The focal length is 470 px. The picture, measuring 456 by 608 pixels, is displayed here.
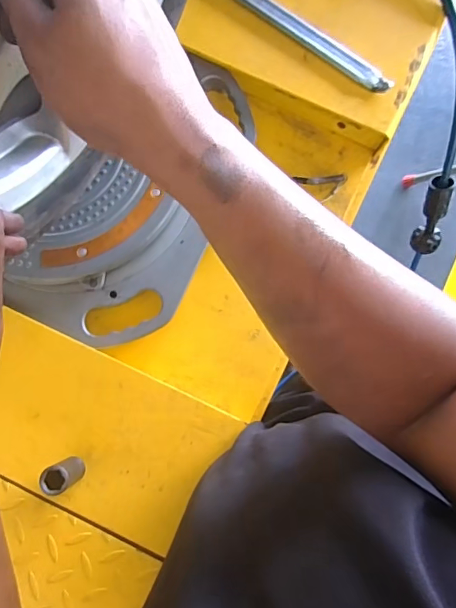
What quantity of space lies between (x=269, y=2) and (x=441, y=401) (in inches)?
21.07

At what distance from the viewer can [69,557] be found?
46.4 cm

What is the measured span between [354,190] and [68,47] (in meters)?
0.476

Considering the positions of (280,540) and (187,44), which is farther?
(187,44)

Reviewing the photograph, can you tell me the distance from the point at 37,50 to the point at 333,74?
1.537ft

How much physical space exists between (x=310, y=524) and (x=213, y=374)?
309mm

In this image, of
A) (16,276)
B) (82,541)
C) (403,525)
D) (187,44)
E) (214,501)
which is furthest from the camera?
(187,44)

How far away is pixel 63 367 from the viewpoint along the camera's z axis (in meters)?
0.506

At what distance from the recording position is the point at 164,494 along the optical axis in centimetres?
48.8

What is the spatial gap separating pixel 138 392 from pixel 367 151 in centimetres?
42.3

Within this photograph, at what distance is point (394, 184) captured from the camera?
1515 mm

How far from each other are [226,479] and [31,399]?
0.805 feet

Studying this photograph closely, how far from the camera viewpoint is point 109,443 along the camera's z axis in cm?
49.6

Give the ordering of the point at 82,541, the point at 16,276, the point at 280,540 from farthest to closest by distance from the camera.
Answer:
1. the point at 16,276
2. the point at 82,541
3. the point at 280,540

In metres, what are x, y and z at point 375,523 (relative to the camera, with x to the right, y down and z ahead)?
(0.067, 0.102, 0.216)

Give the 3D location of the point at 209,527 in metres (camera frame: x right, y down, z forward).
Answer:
(-0.015, 0.168, 0.336)

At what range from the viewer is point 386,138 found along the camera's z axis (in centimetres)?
60.6

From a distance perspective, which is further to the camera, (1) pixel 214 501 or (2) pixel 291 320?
(1) pixel 214 501

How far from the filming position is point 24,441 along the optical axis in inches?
19.24

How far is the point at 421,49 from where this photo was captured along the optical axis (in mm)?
620

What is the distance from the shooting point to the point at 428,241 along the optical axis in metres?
0.826

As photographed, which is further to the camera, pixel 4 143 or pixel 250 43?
pixel 250 43

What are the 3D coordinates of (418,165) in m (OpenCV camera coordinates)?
(0.563, -0.407, 1.522)
